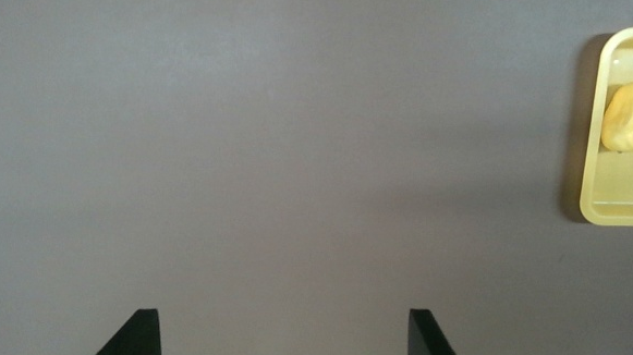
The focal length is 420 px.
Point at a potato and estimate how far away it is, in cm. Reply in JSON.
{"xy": [629, 117], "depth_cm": 53.8}
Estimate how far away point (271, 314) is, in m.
0.68
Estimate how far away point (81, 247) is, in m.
0.68
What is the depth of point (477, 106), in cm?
58.2
